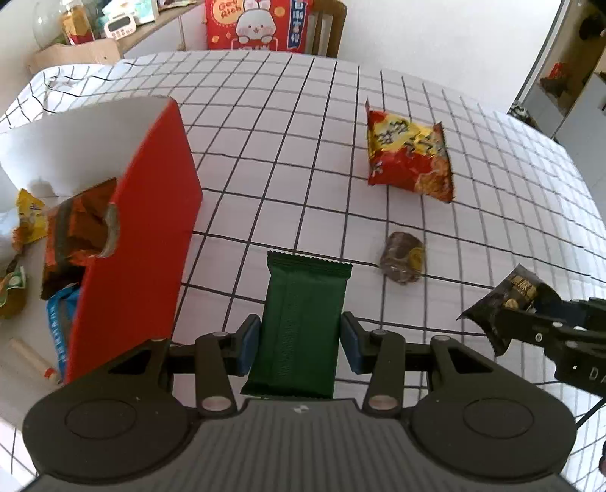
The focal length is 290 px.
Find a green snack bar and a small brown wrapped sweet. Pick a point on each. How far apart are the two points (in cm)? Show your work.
Green snack bar: at (303, 322), depth ≈ 13.5 cm
Small brown wrapped sweet: at (402, 257), depth ≈ 20.5 cm
Difference in the image plane ≈ 8.1 cm
Depth difference = 20.5 − 13.5 = 7.0 cm
Straight-line distance = √(difference in the image plane² + depth difference²) = √(8.1² + 7.0²) = 10.7 cm
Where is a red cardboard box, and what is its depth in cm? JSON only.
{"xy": [136, 242], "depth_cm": 13.8}
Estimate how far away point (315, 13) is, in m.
0.70
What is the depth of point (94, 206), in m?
0.19
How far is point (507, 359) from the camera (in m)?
0.19
